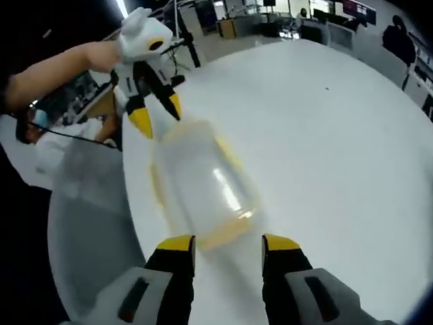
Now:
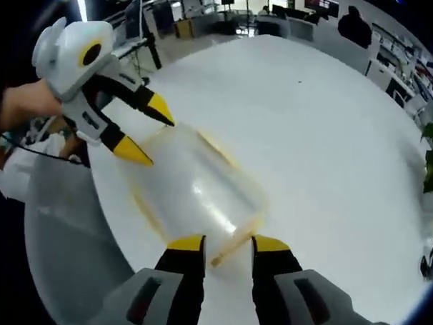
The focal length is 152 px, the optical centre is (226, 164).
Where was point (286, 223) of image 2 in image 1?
[280, 226]
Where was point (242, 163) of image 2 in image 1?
[251, 162]
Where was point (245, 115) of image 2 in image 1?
[265, 117]
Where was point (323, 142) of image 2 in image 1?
[339, 152]
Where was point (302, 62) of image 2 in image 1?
[335, 69]
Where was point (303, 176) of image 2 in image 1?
[309, 183]
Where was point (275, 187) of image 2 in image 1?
[277, 189]
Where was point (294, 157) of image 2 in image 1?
[304, 163]
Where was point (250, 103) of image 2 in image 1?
[272, 107]
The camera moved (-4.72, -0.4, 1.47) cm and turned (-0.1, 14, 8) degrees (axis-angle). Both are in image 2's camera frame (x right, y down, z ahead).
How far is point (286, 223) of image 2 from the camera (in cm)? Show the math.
Same point in image 1: (280, 226)
Lens distortion: too large to triangulate
Depth ≈ 19.5 cm
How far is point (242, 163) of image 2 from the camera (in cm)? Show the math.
Same point in image 1: (251, 162)
Lens distortion: small
Without the rotation = (251, 162) rotated by (0.1, -14, -8) degrees = (213, 161)
Disparity in x = 213 − 242 = -29 px
Pixels from centre = 213 − 226 = -13 px
Depth = (focal length × move right − pixels from centre × move ahead) / disparity = (152 × (-4.72) − (-13) × 1.47) / (-29) = (-717.44 − (-19.11)) / (-29) = -698.33 / (-29) = 24.1 cm
